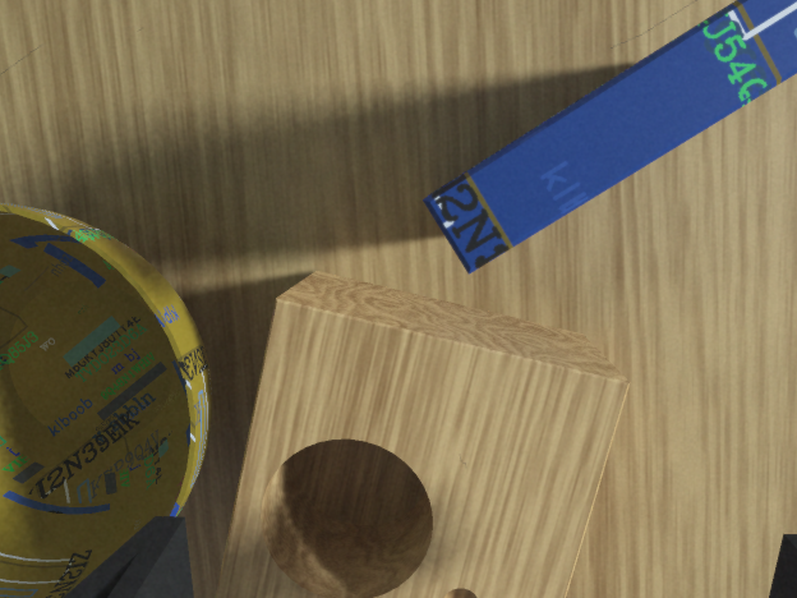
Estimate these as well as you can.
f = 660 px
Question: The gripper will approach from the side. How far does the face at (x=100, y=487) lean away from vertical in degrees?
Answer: 40

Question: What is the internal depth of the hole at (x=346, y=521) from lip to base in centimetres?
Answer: 3.3

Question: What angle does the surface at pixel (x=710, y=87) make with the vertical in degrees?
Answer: 90

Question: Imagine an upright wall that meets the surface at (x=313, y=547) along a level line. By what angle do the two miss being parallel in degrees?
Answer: 0

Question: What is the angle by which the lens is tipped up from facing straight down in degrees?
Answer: 10

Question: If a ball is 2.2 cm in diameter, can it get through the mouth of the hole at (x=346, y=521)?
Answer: Yep

